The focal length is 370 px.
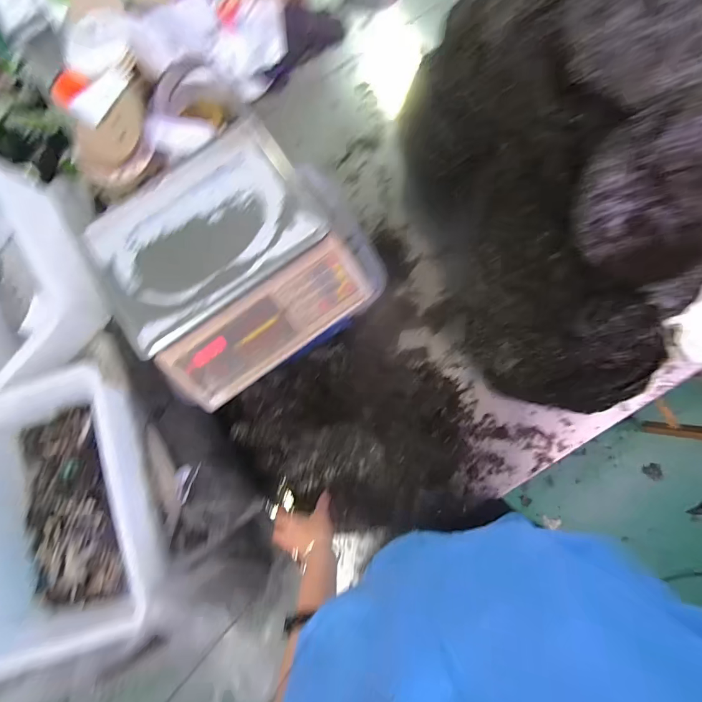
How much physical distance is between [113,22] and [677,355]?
1.315 metres

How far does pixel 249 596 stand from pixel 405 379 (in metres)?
0.622

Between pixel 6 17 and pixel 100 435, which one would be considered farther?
pixel 6 17

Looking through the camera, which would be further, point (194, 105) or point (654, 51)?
point (194, 105)

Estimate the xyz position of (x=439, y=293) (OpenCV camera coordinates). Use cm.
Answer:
(18.2, -11.9, 76.7)

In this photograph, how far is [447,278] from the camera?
2.519 feet

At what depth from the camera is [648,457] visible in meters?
1.265

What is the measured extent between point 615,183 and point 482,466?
504 mm

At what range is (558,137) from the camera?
0.463 metres

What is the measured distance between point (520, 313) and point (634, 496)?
1.159 metres

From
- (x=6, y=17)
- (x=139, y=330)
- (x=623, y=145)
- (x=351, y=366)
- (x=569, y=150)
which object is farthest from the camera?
(x=6, y=17)

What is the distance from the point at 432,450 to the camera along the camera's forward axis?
28.00 inches

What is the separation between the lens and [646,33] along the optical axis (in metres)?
0.418

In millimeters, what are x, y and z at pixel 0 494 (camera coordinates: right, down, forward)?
(-572, 234, 606)

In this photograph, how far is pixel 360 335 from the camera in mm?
751

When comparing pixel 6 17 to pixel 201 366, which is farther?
pixel 6 17

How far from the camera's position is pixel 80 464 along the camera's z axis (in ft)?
1.927

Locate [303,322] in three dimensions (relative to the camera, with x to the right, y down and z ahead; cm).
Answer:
(-7.3, -4.5, 57.1)

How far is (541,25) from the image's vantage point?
1.470 ft

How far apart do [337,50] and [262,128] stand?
0.536 meters

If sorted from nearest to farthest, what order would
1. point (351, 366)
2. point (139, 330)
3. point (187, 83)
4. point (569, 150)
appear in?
1. point (569, 150)
2. point (139, 330)
3. point (351, 366)
4. point (187, 83)

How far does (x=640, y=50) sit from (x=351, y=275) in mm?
422

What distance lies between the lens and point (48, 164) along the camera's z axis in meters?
1.317
